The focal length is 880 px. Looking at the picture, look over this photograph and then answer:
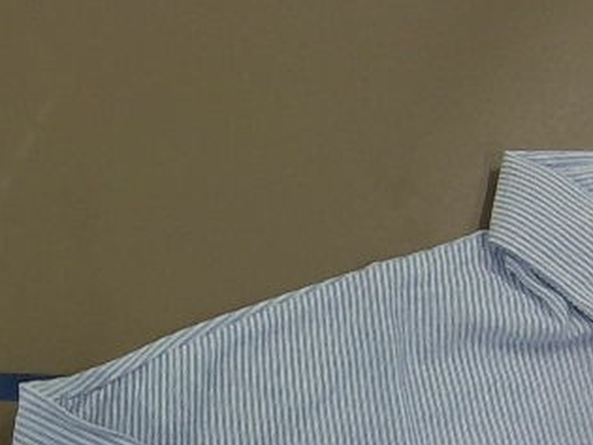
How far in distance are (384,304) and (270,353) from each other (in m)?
0.05

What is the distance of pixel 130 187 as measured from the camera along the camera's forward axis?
340mm

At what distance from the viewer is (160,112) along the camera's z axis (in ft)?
1.18

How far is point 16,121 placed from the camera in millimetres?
347

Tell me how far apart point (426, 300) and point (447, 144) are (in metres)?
0.07

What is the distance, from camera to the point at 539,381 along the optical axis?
1.050 ft

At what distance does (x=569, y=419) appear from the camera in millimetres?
313

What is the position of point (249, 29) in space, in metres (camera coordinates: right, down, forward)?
(-0.021, -0.083, 0.384)

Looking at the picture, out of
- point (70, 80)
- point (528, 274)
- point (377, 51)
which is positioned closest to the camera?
point (528, 274)

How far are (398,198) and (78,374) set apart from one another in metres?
0.14

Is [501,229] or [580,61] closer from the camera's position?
[501,229]

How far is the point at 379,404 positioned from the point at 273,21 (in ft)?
0.57

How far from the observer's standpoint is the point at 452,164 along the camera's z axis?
1.194 ft

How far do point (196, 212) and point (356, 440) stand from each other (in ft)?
0.35

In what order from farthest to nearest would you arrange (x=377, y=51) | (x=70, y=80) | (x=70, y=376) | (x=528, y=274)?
(x=377, y=51), (x=70, y=80), (x=528, y=274), (x=70, y=376)

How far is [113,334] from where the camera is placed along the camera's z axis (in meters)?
0.31

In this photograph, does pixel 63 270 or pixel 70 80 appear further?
pixel 70 80

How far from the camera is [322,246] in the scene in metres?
0.34

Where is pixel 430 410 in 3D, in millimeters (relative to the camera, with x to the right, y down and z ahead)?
(47, 66, 310)

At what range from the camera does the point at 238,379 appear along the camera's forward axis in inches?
12.04

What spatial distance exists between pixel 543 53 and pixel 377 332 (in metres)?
0.16

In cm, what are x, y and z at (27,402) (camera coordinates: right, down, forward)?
(-9.1, 6.1, 28.8)
